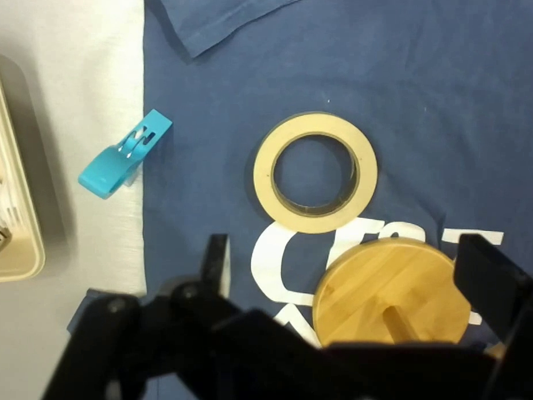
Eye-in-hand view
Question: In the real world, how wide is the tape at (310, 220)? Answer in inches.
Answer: 4.5 in

